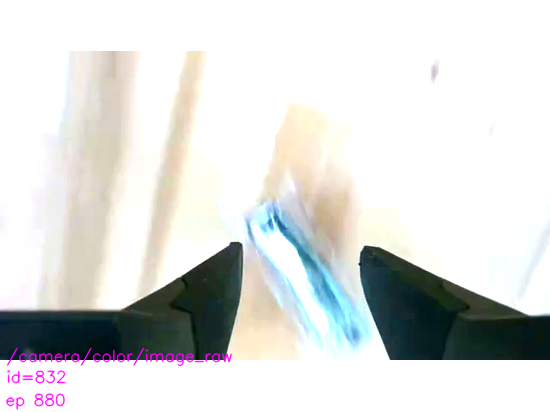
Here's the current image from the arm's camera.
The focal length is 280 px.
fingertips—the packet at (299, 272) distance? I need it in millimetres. 20 millimetres
